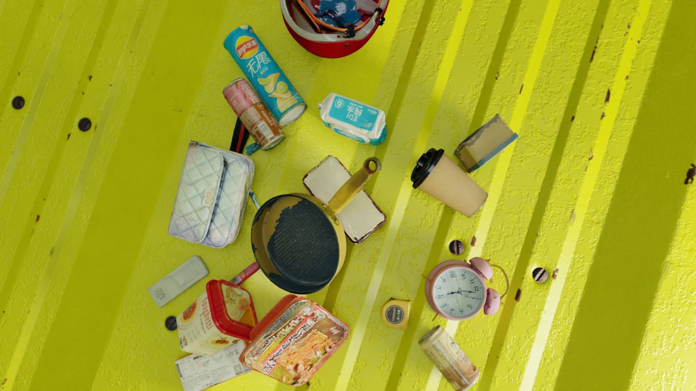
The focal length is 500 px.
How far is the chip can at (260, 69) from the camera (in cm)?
101.7
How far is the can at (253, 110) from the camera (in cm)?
100.6
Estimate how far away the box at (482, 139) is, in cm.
90.8
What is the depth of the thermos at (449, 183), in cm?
95.9
